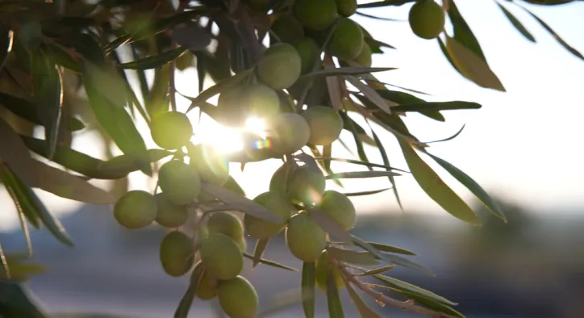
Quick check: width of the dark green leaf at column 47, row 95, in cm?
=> 1.2 cm
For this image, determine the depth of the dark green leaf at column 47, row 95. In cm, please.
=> 42.6 cm
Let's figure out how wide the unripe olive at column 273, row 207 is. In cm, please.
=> 1.7 cm
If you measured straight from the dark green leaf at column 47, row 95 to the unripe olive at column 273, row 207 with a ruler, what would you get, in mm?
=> 110 mm
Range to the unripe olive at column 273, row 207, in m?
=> 0.403 m
